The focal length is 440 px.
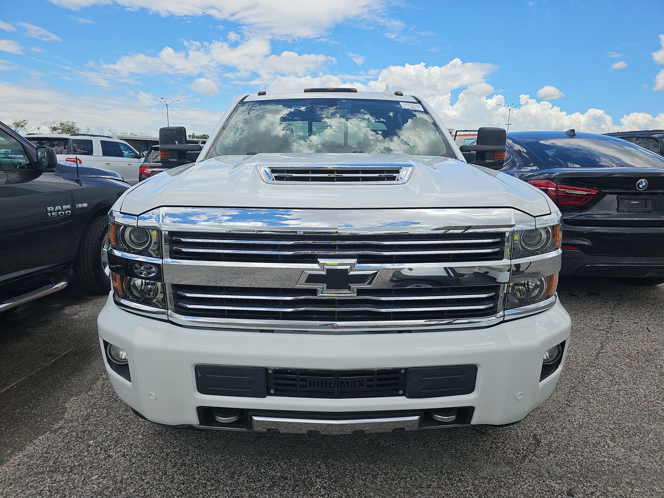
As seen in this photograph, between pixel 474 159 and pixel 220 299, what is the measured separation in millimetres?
2232

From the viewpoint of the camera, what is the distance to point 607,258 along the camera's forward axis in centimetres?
382

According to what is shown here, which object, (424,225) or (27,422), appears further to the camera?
(27,422)

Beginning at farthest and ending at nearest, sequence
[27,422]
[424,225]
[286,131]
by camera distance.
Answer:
1. [286,131]
2. [27,422]
3. [424,225]

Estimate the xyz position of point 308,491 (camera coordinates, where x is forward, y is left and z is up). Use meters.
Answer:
(1.90, 0.10, -1.05)

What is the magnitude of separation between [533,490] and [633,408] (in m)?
1.12

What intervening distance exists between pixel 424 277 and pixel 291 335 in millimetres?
560

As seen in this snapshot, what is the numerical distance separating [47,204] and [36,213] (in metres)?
0.15

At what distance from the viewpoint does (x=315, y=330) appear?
1.71 metres

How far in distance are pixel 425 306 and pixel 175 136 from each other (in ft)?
7.54

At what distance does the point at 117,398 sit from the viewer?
2619 millimetres

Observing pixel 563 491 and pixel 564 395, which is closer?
pixel 563 491

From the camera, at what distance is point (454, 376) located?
168 centimetres

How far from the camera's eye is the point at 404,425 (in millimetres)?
1696

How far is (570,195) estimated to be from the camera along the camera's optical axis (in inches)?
153

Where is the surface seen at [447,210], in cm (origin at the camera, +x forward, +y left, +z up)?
(170, -45, 15)

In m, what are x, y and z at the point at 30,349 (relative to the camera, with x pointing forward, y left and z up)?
(3.31, 2.28, -0.76)

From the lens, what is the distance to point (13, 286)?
11.0ft

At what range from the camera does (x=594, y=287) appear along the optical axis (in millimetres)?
4957

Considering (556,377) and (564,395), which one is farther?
(564,395)

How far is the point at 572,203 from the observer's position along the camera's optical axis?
388cm

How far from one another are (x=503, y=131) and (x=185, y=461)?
2.79m

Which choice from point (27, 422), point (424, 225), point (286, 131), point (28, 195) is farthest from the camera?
point (28, 195)
